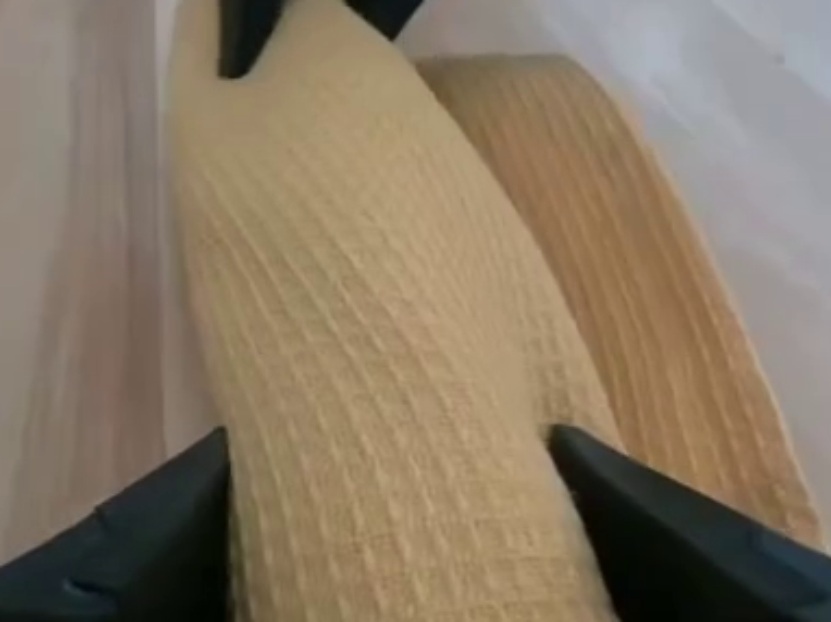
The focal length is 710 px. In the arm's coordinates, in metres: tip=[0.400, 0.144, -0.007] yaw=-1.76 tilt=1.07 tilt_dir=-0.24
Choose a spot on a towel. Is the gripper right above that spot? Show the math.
Towel: at (377, 329)
Spot straight below the gripper: (404, 453)
Offset right in the picture ~ -0.007 m
Offset up in the picture ~ 0.005 m
Picture right, in the arm's axes = (cos(yaw), sin(yaw)) = (cos(-1.76), sin(-1.76)) = (-0.188, -0.982)
Picture up, in the arm's axes = (-sin(yaw), cos(yaw)) = (0.982, -0.188)
Move = offset right * picture right + offset up * picture up = -0.007 * (-0.188, -0.982) + 0.005 * (0.982, -0.188) = (0.006, 0.006) m
New position = tip + move = (0.400, 0.144) + (0.006, 0.006) = (0.406, 0.150) m
Distance to move = sqrt(0.006**2 + 0.006**2) = 0.008 m
Lined up (within 0.02 m)? 0.008 < 0.02, so yes
